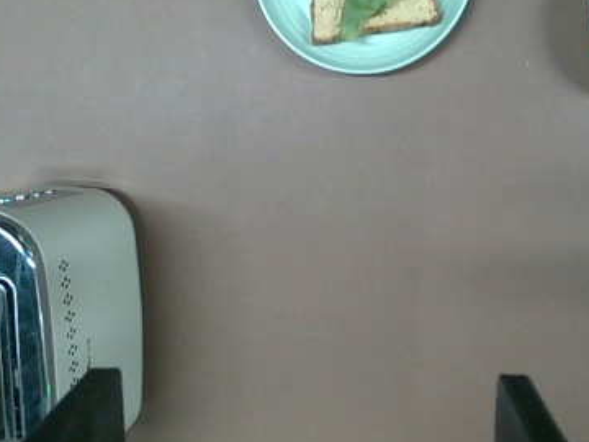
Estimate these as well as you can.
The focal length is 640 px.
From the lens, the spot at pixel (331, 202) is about 60.4 centimeters away.
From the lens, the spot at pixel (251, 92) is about 60.2 centimeters away.
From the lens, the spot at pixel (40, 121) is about 64.5 centimeters away.
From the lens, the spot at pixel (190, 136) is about 61.9 centimeters away.
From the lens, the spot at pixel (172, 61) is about 61.1 centimeters away.
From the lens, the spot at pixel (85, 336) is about 53.5 centimeters away.
